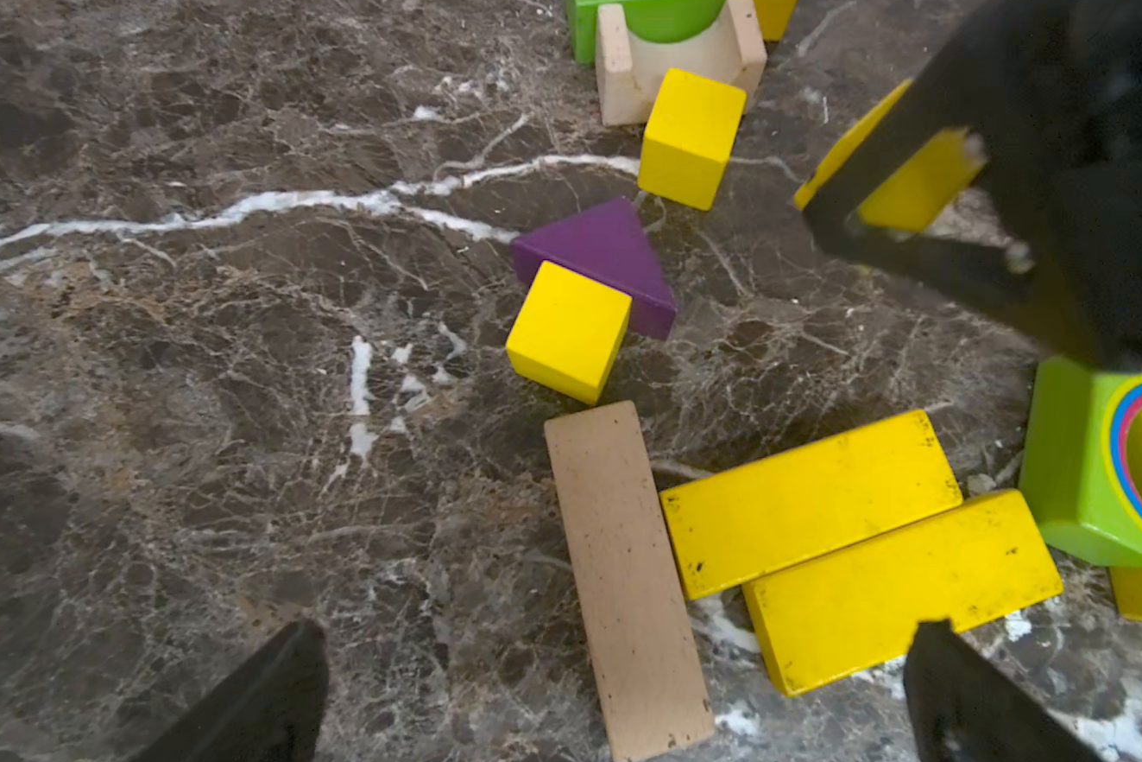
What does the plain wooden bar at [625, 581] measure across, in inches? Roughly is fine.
1 in.

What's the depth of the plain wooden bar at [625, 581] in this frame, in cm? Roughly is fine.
17 cm.

